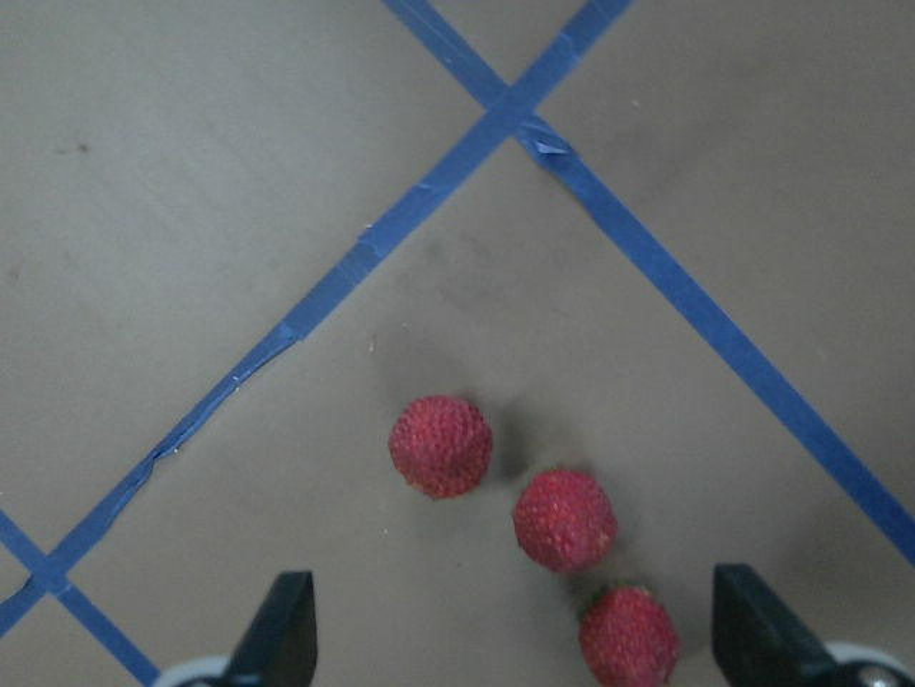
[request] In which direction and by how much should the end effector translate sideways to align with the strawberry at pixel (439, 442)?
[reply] left: 0.018 metres
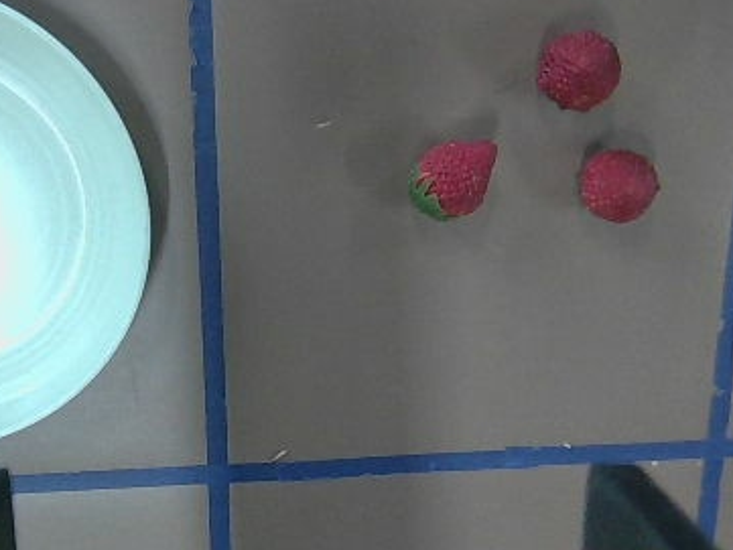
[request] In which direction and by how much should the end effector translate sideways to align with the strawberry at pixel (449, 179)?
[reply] right: 0.074 metres
